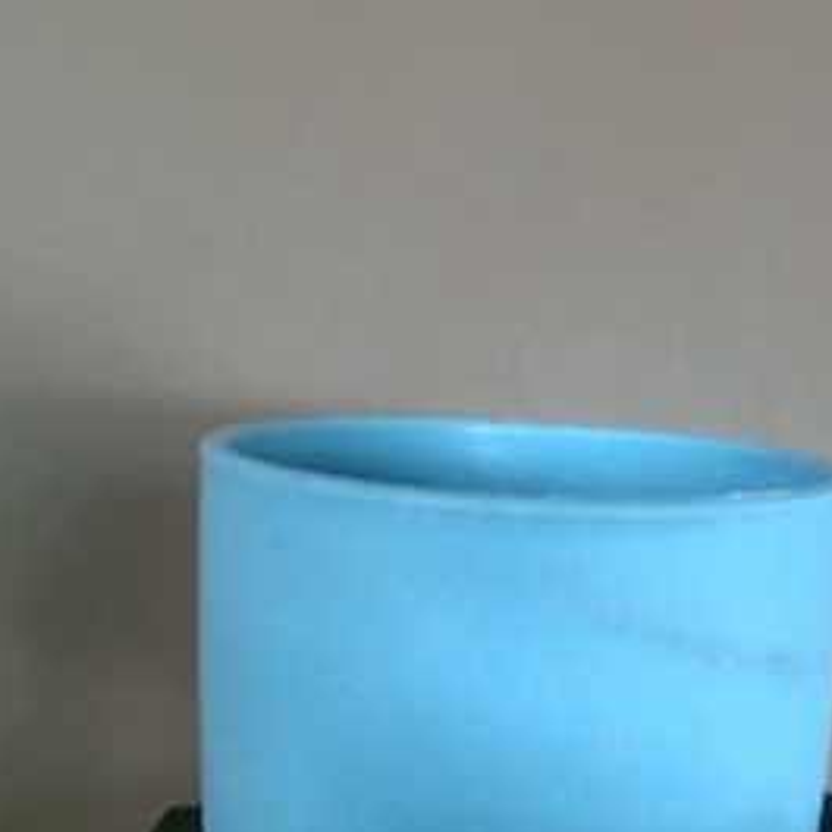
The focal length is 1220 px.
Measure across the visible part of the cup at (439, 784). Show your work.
Real span ≈ 6.5 cm
Opposite edges: (202, 784), (824, 784)
Apparent span = 824 - 202 = 622 px
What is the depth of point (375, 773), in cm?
11.0
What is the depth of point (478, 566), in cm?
10.5
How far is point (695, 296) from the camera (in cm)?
25.1
